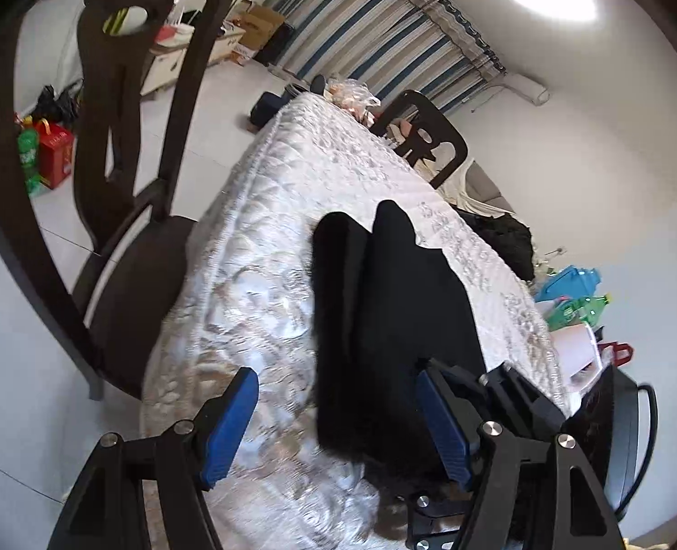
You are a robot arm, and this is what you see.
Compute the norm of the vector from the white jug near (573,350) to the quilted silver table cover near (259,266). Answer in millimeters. 763 mm
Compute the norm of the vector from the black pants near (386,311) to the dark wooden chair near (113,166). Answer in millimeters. 370 mm
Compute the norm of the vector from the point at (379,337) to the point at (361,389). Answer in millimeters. 32 mm
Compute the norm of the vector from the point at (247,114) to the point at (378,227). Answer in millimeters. 2023 mm
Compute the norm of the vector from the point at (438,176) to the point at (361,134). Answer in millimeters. 659 mm
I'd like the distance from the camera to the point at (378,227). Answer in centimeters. 19.9 cm
